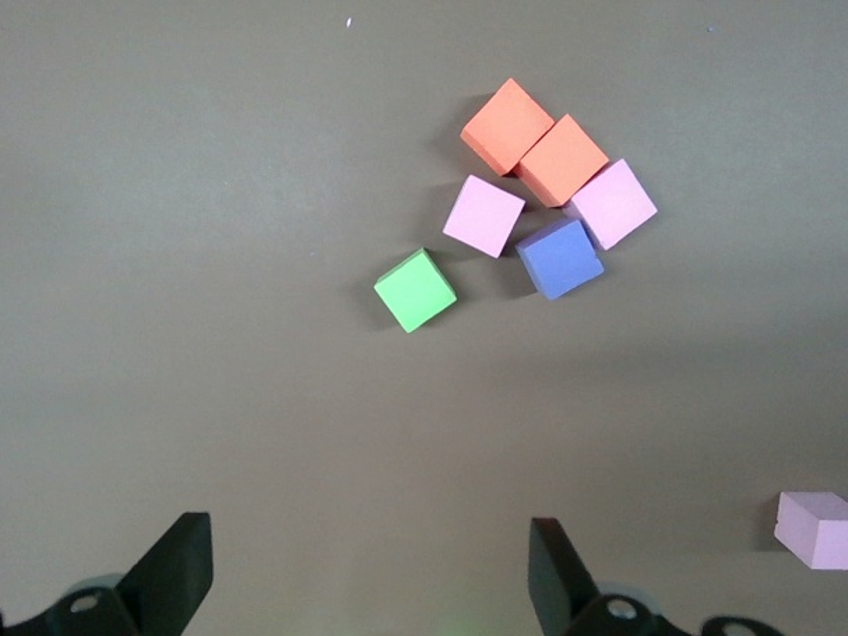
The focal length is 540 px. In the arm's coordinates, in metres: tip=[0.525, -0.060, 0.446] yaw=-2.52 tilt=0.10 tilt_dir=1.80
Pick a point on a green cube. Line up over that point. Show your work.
Green cube: pixel (415, 290)
Spot straight below the gripper: (410, 332)
Gap right in the image ≈ 0.006 m
Gap up in the image ≈ 0.043 m
Image right, in the arm's axes = (cos(yaw), sin(yaw)) = (cos(-2.52), sin(-2.52)) = (-0.813, -0.582)
Image up, in the arm's axes = (-sin(yaw), cos(yaw)) = (0.582, -0.813)
Move = gap right * image right + gap up * image up = 0.006 * (-0.813, -0.582) + 0.043 * (0.582, -0.813) = (0.020, -0.038) m
New position = tip + move = (0.525, -0.060) + (0.020, -0.038) = (0.545, -0.098) m
Length of the move = sqrt(0.020^2 + (-0.038)^2) = 0.043 m
Lined up already (within 0.02 m)? 0.043 >= 0.02, so no
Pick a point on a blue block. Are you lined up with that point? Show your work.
Blue block: pixel (560, 259)
Spot straight below the gripper: (410, 332)
Gap right in the image ≈ 0.149 m
Gap up in the image ≈ 0.070 m
Image right, in the arm's axes = (cos(yaw), sin(yaw)) = (cos(-2.52), sin(-2.52)) = (-0.813, -0.582)
Image up, in the arm's axes = (-sin(yaw), cos(yaw)) = (0.582, -0.813)
Move = gap right * image right + gap up * image up = 0.149 * (-0.813, -0.582) + 0.070 * (0.582, -0.813) = (-0.080, -0.144) m
New position = tip + move = (0.525, -0.060) + (-0.080, -0.144) = (0.445, -0.204) m
Length of the move = sqrt((-0.080)^2 + (-0.144)^2) = 0.165 m
Lined up (within 0.02 m)? 0.165 >= 0.02, so no
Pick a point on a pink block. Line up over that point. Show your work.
Pink block: pixel (482, 217)
Spot straight below the gripper: (410, 332)
Gap right in the image ≈ 0.072 m
Gap up in the image ≈ 0.112 m
Image right, in the arm's axes = (cos(yaw), sin(yaw)) = (cos(-2.52), sin(-2.52)) = (-0.813, -0.582)
Image up, in the arm's axes = (-sin(yaw), cos(yaw)) = (0.582, -0.813)
Move = gap right * image right + gap up * image up = 0.072 * (-0.813, -0.582) + 0.112 * (0.582, -0.813) = (0.007, -0.133) m
New position = tip + move = (0.525, -0.060) + (0.007, -0.133) = (0.532, -0.193) m
Length of the move = sqrt(0.007^2 + (-0.133)^2) = 0.133 m
Lined up already (within 0.02 m)? 0.133 >= 0.02, so no
